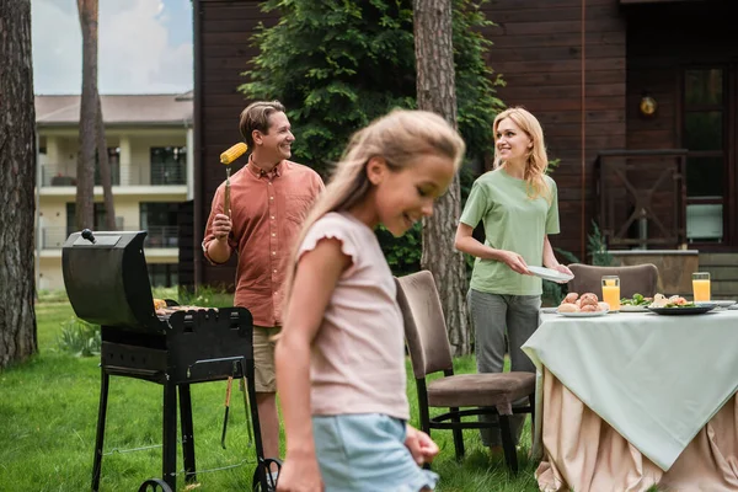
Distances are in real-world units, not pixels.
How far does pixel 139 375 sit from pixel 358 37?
687cm

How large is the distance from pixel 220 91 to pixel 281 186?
9.60 m

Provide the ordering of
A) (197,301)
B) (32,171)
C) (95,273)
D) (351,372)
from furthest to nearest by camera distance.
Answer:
(197,301) > (32,171) > (95,273) > (351,372)

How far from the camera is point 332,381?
2.06 metres

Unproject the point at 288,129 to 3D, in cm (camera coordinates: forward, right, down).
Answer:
(457, -34, -50)

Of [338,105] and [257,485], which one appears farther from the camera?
[338,105]

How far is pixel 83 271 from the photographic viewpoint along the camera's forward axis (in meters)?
4.20

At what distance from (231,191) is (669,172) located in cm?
867

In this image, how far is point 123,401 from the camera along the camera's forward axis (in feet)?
25.4

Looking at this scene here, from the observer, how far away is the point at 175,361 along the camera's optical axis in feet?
13.4

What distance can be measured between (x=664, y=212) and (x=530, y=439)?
7959 millimetres

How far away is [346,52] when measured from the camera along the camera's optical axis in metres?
10.7

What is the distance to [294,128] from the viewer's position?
10898 millimetres

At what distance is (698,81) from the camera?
44.8 feet

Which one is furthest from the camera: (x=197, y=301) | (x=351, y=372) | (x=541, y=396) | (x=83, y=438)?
(x=197, y=301)

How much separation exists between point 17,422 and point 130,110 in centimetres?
4006

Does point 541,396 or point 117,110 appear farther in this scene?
point 117,110

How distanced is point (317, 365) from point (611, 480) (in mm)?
3004

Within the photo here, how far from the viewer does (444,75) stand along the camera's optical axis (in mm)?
9375

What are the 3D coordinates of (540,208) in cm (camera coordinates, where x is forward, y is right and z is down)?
(529, 85, -19)

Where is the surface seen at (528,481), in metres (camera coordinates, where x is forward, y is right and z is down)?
(4.91, 0.73, 1.08)

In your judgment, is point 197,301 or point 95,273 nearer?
point 95,273

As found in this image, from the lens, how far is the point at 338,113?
1075 cm
